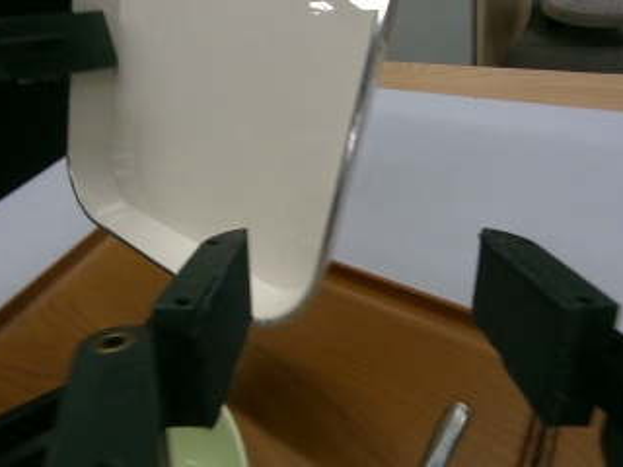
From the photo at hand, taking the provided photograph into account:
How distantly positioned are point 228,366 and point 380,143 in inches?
12.07

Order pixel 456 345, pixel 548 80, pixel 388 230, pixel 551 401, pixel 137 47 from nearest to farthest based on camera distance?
pixel 551 401 → pixel 137 47 → pixel 456 345 → pixel 388 230 → pixel 548 80

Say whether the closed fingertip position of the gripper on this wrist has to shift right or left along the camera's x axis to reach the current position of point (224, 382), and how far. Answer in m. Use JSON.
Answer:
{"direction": "left", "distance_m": 0.029}

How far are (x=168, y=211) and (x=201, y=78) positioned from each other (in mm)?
63

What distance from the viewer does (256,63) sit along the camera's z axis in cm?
15.4

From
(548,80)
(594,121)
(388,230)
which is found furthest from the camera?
(548,80)

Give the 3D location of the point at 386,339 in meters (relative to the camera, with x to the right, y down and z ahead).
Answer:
(0.041, 0.057, 0.227)

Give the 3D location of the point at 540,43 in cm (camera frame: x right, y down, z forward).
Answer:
(85.7, -71.1, 153.8)

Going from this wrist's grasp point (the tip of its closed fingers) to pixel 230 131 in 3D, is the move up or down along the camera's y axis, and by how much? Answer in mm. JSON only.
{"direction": "up", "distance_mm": 47}

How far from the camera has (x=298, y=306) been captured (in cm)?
13.8

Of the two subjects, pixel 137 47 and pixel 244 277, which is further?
pixel 137 47

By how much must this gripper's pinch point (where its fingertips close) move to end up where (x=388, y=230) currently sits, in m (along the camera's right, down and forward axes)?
(0.039, -0.008, 0.175)

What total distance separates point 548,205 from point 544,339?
22.3 centimetres

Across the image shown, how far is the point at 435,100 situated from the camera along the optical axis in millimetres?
384

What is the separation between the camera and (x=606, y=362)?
0.069m

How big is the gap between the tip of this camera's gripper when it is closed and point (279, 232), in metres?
0.052

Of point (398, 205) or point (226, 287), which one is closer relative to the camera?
point (226, 287)

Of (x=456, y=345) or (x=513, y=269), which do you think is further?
(x=456, y=345)

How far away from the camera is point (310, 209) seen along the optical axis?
146mm

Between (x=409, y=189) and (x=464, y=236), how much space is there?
0.061 m

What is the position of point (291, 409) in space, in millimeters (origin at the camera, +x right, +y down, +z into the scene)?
(-10, 89, 214)

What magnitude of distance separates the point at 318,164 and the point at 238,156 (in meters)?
0.040

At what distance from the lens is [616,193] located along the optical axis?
25.7cm

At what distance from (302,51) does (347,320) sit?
15.1 centimetres

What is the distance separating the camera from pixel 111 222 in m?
0.204

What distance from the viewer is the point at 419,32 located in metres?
1.381

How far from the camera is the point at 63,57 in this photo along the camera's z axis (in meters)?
0.180
